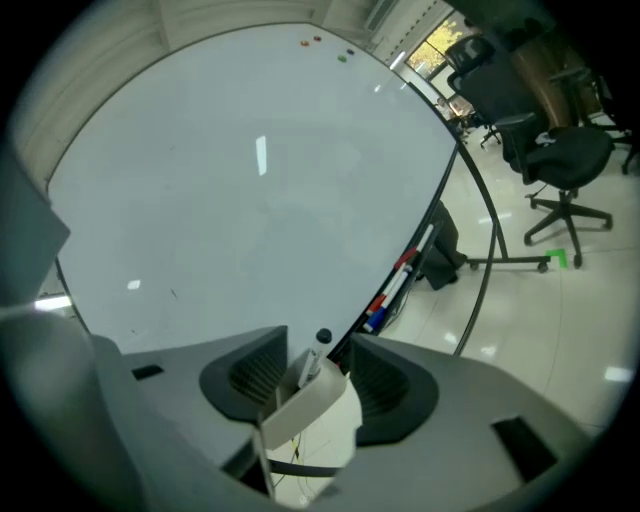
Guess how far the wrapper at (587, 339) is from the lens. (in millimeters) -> I don't see a wrapper.
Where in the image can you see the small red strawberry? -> I can't see the small red strawberry here.
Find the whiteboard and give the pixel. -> (251, 201)
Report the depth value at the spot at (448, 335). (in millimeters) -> 696 millimeters, roughly.
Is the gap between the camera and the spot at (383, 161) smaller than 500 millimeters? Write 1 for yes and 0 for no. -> 1
